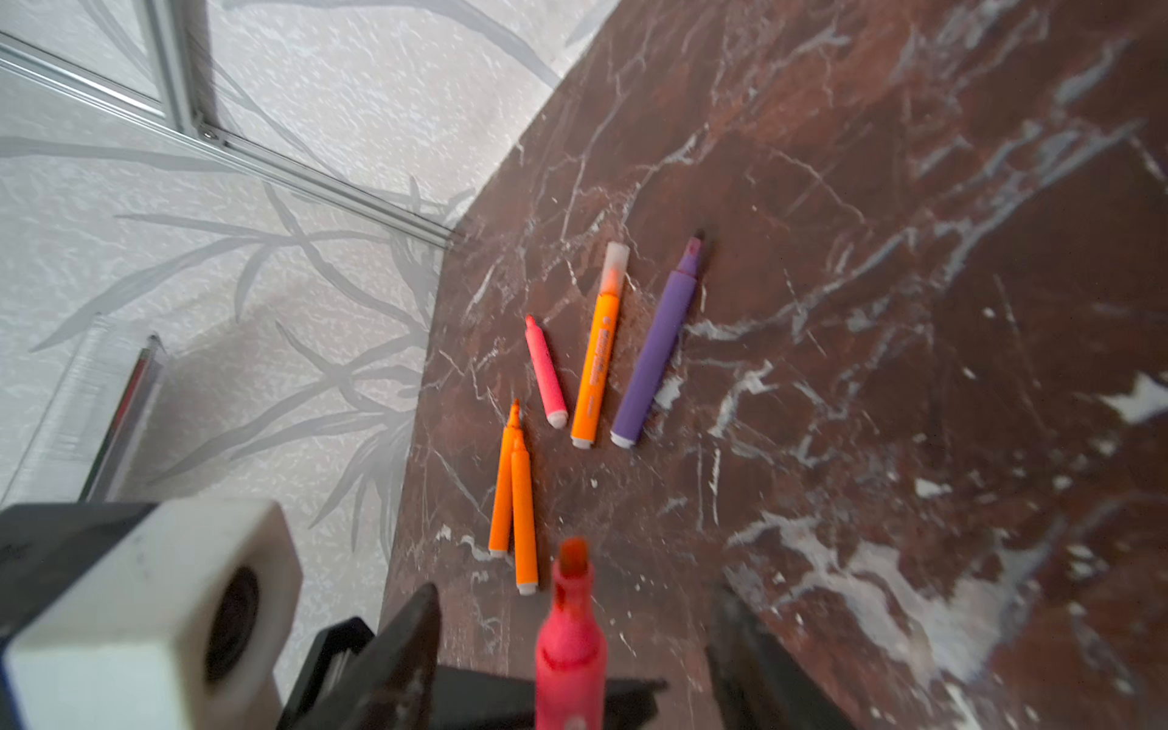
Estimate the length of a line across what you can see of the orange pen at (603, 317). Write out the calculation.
Real size ≈ 13.4 cm
Edges: (581, 447), (617, 243)
Apparent size = √((617 − 581)² + (447 − 243)²) = 207 px
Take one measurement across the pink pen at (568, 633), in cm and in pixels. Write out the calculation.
Real size ≈ 1.3 cm
Edges: (539, 633), (603, 633)
Apparent size = 603 − 539 = 64 px
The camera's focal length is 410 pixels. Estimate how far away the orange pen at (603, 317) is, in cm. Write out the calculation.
Depth = focal length × real size / apparent size = 410 × 13.4 / 207 = 26.5 cm
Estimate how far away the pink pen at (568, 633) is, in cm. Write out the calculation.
Depth = focal length × real size / apparent size = 410 × 1.3 / 64 = 8.3 cm
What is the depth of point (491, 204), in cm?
58.6
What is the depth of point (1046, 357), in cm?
11.7
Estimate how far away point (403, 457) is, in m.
0.716
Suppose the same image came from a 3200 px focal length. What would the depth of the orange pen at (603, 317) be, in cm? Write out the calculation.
Depth = focal length × real size / apparent size = 3200 × 13.4 / 207 = 207.1 cm
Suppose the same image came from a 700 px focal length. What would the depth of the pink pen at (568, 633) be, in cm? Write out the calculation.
Depth = focal length × real size / apparent size = 700 × 1.3 / 64 = 14.2 cm
